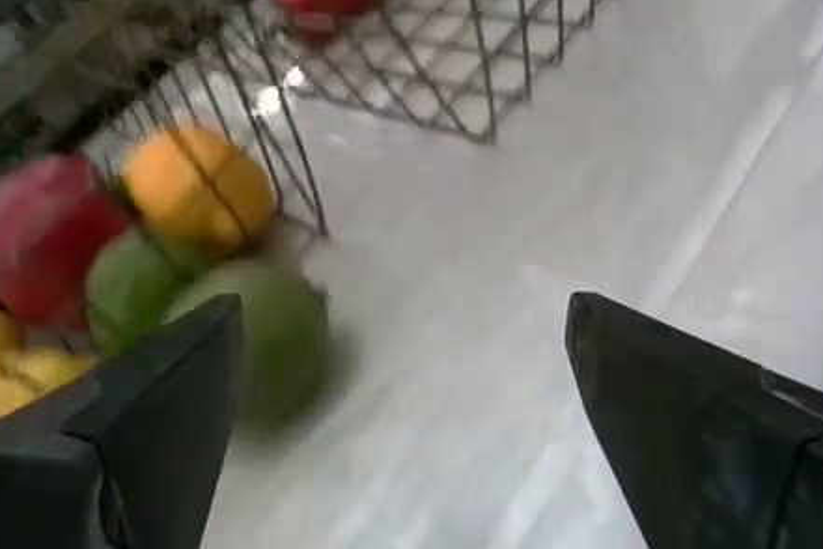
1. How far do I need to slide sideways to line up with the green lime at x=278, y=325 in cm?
For the green lime at x=278, y=325: 3.1 cm to the left.
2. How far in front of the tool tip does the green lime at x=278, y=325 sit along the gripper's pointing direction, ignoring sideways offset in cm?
Approx. 6.1 cm.
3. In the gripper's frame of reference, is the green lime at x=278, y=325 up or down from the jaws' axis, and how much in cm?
Roughly 3.6 cm down.
